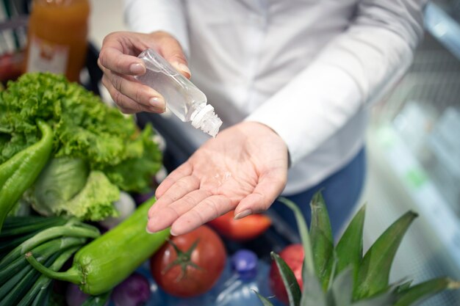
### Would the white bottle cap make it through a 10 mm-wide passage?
No.

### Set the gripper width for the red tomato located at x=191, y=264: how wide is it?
Roughly 85 mm.

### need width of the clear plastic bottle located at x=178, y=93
Roughly 33 mm.

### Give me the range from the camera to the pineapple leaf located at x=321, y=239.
Roughly 564 mm.

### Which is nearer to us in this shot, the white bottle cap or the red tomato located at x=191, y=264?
The white bottle cap.

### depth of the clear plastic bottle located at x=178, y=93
Roughly 595 mm.

